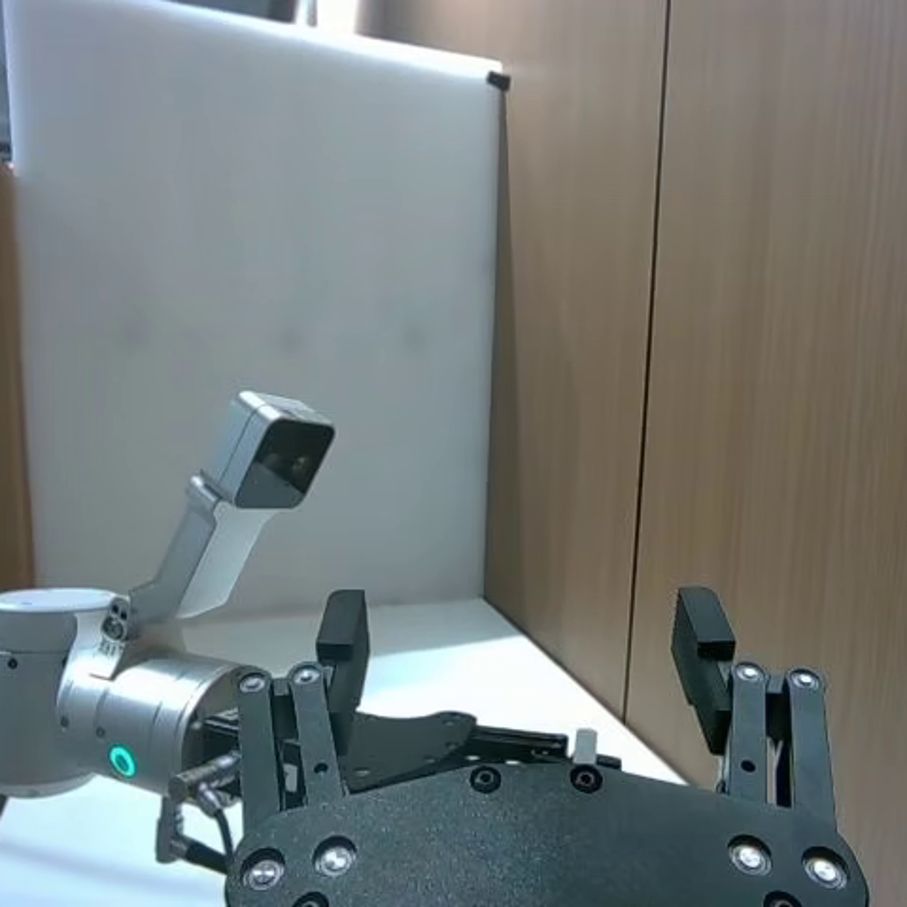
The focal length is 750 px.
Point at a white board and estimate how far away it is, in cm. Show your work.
Location: (257, 199)
Opposite edges: (23, 304), (492, 304)
Apparent size = 492 − 23 = 469 px
True size ≈ 51.9 cm
Distance from the camera = focal length × true size ÷ apparent size = 750 × 51.9 ÷ 469 = 83.0 cm
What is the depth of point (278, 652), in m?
0.831
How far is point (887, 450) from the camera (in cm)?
41.2
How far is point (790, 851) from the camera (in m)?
0.099
